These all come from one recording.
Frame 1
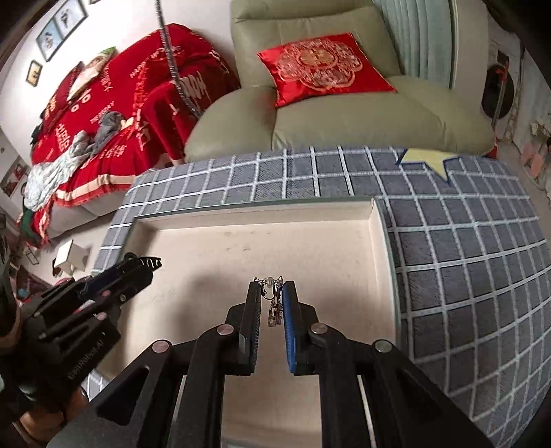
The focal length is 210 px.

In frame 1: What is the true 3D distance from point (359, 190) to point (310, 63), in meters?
0.611
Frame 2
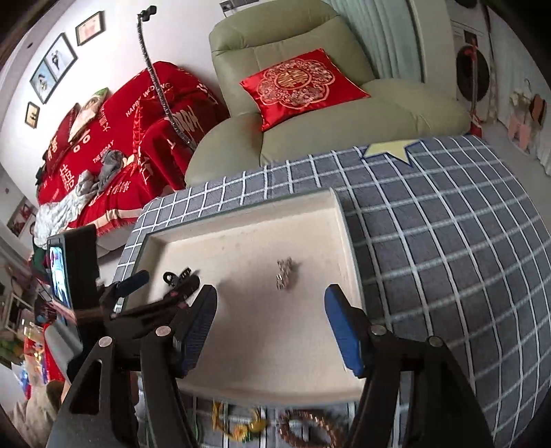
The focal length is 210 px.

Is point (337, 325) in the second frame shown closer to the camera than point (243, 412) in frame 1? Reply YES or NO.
YES
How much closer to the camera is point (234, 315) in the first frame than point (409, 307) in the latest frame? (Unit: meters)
0.065
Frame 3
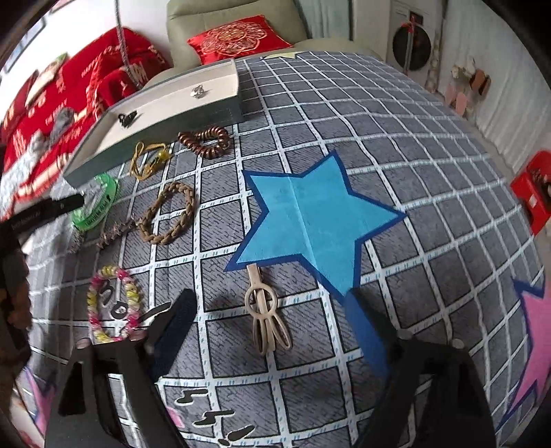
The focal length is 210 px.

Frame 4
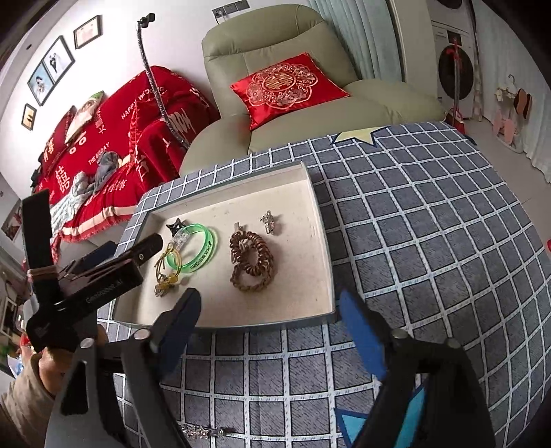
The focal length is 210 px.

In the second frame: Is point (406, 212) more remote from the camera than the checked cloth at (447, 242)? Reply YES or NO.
YES
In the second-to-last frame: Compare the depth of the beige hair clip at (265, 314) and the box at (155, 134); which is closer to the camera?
beige hair clip
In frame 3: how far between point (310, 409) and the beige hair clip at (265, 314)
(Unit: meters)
0.066
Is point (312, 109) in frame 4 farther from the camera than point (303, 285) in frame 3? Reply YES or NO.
YES
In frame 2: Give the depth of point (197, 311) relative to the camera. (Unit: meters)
0.089
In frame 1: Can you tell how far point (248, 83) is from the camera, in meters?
0.799
